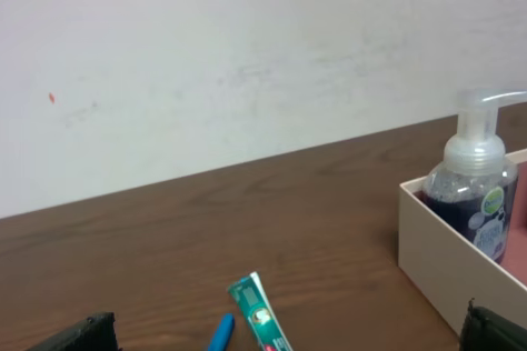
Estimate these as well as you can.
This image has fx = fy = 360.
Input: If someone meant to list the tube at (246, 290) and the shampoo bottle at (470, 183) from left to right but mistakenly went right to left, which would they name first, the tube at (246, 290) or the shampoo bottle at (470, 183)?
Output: the shampoo bottle
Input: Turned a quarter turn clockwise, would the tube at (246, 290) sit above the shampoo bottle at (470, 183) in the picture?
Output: yes
